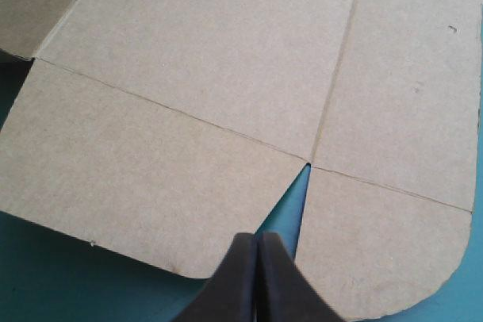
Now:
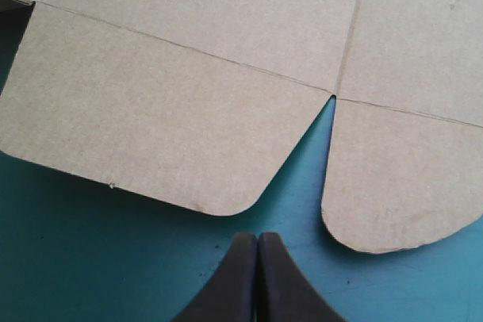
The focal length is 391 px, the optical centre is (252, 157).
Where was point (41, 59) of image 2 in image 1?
[35, 114]
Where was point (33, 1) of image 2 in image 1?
[33, 58]
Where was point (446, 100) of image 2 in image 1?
[410, 176]
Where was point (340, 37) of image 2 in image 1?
[317, 111]
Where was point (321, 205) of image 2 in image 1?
hidden
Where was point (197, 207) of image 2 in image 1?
[173, 269]
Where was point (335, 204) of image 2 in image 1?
[305, 270]
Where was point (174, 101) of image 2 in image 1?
[159, 162]
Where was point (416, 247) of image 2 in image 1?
[379, 317]
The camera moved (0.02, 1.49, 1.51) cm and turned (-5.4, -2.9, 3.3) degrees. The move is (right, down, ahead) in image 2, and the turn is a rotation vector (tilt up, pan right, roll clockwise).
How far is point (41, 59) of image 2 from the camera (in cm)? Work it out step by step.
In image 1: (35, 114)
Lens distortion: small
Without the rotation = (35, 114) rotated by (5.4, 2.9, -3.3) degrees = (54, 90)
Shift in y = 90 - 59 = 31 px
Pixels from centre = 90 - 157 = -67 px
Depth = (focal length * move down - pixels from centre * move ahead) / shift = (391 * 1.49 - (-67) * 1.51) / 31 = (582.59 - (-101.17)) / 31 = 683.76 / 31 = 22.1 cm
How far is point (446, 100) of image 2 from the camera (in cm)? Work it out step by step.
In image 1: (410, 176)
Lens distortion: small
Without the rotation = (410, 176) rotated by (5.4, 2.9, -3.3) degrees = (433, 129)
Shift in y = 129 - 100 = 29 px
Pixels from centre = 129 - 157 = -28 px
Depth = (focal length * move down - pixels from centre * move ahead) / shift = (391 * 1.49 - (-28) * 1.51) / 29 = (582.59 - (-42.28)) / 29 = 624.87 / 29 = 21.5 cm
